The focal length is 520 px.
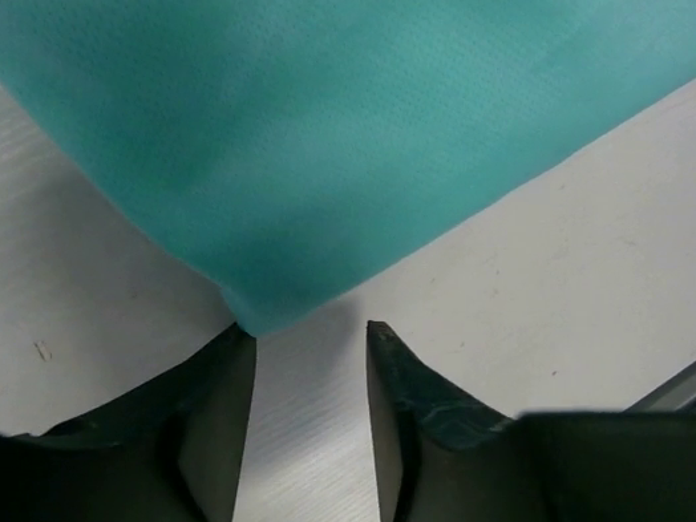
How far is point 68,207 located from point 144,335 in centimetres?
4.0

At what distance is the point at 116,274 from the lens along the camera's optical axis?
0.126 meters

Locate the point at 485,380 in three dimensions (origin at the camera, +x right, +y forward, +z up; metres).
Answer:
(0.056, 0.213, -0.049)

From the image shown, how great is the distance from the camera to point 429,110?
0.120 m

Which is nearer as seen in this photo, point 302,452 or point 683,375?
point 302,452

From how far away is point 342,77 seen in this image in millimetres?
108

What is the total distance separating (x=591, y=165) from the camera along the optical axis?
0.183 meters

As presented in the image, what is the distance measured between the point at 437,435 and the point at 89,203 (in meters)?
0.092

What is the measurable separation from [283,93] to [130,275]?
2.36 inches

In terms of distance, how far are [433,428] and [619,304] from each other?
0.191 m

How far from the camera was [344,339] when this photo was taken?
16.9 cm

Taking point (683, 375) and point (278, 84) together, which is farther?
point (683, 375)

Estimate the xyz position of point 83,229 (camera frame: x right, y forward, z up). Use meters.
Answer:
(-0.061, 0.117, 0.007)

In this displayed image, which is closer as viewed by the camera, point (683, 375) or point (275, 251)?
point (275, 251)

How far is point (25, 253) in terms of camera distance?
114mm

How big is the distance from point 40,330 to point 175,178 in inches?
2.20

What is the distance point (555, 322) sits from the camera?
0.217 meters

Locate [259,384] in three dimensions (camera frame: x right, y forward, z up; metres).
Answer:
(-0.028, 0.161, -0.039)

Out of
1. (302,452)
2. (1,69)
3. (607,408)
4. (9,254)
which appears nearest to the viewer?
(1,69)

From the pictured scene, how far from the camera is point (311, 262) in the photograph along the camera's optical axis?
12.4cm

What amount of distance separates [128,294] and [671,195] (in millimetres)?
205

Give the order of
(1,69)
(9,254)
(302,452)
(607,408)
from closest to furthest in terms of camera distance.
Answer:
(1,69) → (9,254) → (302,452) → (607,408)

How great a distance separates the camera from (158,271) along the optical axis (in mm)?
130
